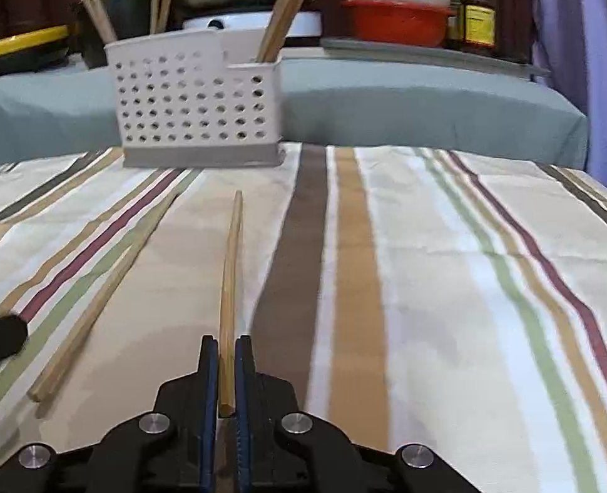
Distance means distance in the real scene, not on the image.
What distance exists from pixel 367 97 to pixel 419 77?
8.9cm

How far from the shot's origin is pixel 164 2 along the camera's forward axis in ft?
0.991

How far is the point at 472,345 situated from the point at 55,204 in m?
0.357

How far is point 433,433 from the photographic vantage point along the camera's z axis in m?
0.126

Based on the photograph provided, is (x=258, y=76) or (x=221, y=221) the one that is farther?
(x=258, y=76)

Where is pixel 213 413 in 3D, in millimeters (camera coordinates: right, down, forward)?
(-20, 39, 81)

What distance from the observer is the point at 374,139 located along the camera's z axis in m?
0.521

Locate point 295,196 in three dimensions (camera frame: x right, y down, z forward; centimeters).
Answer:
(-0.6, -4.1, 31.8)

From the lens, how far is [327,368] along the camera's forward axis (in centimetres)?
15.5

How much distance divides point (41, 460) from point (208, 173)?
343 millimetres

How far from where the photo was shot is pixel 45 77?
570mm

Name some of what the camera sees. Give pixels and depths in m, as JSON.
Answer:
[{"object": "white perforated utensil holder", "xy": [199, 112], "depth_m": 0.362}, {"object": "striped tablecloth", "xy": [509, 288], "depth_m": 0.206}]

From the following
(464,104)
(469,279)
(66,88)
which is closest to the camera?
(469,279)

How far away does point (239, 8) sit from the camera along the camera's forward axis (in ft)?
1.692

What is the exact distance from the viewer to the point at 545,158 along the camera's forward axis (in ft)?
1.650

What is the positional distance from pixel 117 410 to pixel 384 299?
0.449 ft

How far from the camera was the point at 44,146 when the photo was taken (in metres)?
0.542

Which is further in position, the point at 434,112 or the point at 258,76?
the point at 434,112
